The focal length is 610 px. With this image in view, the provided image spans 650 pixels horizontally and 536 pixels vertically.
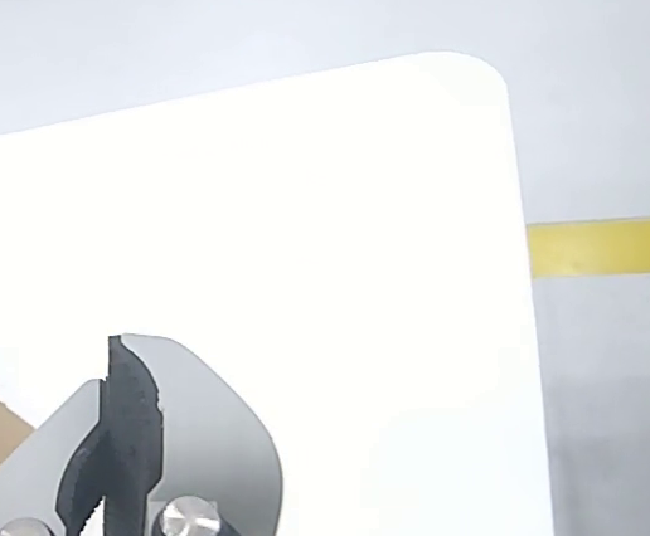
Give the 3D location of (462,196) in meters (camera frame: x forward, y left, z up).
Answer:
(0.395, -0.074, 0.039)

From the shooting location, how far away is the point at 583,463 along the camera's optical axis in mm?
908

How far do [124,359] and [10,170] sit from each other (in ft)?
1.460

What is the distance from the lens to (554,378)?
0.984 m

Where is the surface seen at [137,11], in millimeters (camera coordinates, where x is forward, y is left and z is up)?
(1680, 497, 696)

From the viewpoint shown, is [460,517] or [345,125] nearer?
[460,517]

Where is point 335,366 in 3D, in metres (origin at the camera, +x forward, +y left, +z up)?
(0.342, -0.005, -0.053)

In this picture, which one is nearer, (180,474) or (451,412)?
(180,474)

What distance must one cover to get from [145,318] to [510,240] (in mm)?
211

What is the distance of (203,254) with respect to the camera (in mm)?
399

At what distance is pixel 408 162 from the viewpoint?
415mm

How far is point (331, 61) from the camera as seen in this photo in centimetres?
143.9

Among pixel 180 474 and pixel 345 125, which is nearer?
pixel 180 474

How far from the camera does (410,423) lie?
319 mm

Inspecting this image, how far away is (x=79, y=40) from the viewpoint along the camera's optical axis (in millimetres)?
1659

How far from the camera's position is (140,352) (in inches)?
4.24

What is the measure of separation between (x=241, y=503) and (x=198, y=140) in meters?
0.399

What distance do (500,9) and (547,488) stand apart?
1327mm

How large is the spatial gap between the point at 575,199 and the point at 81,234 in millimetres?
932

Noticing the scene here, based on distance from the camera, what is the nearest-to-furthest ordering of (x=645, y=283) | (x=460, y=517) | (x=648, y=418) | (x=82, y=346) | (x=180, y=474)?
(x=180, y=474) → (x=460, y=517) → (x=82, y=346) → (x=648, y=418) → (x=645, y=283)

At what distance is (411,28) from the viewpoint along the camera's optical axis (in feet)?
4.785

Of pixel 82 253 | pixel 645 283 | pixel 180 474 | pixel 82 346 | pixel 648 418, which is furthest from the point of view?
pixel 645 283

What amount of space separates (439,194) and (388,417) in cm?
14.2
